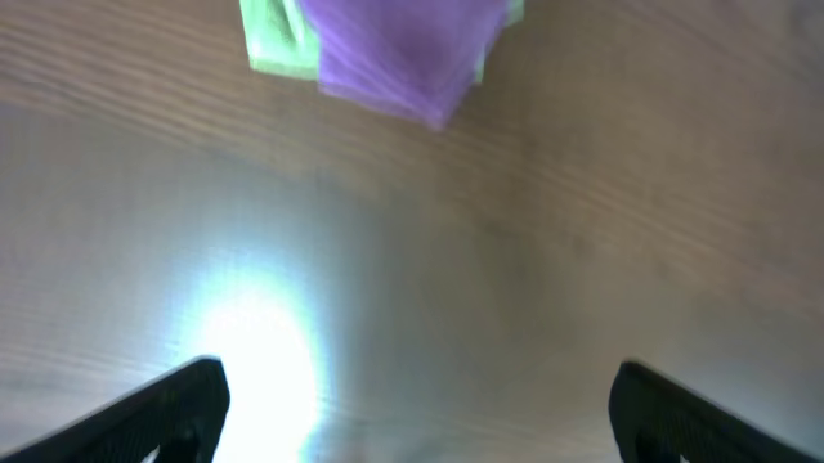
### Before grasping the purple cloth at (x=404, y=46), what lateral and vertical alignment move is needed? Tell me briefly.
That's 6 millimeters to the left and 62 millimeters up.

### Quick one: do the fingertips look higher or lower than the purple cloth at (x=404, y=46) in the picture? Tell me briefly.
The fingertips are lower in the picture.

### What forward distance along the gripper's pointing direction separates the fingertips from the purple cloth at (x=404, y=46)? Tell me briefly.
Close to 200 millimeters.

